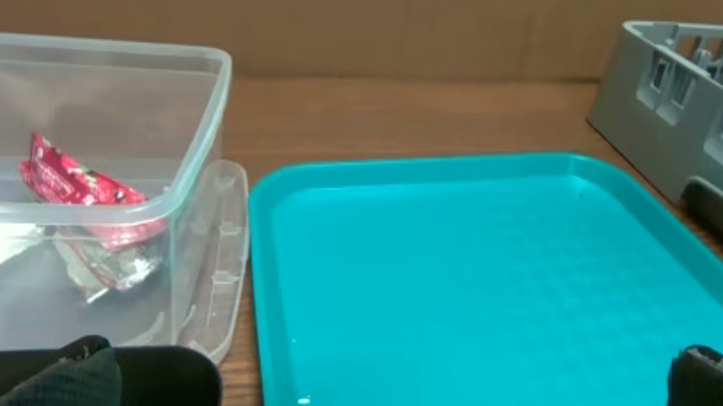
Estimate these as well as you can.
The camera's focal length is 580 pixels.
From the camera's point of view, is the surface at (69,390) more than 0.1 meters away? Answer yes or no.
no
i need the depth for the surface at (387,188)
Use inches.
~17.2 inches
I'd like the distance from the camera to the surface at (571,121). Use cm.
~57.1 centimeters
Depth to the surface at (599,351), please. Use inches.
~12.5 inches
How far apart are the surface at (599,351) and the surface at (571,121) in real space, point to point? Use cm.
~31.4 centimeters
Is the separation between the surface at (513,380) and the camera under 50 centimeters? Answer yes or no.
yes
